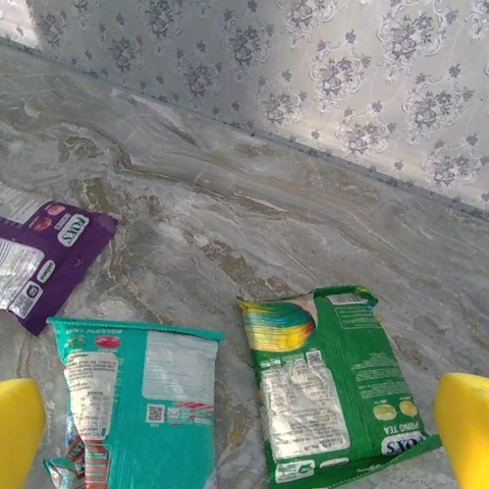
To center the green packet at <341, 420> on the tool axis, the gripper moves 78 mm right and 171 mm down.
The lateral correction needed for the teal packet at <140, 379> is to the left.
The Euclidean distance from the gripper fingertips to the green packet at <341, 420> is 235 mm.
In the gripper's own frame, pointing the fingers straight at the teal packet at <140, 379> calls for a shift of 68 mm left and 133 mm down.
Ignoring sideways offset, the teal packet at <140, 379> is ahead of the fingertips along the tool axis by 143 mm.
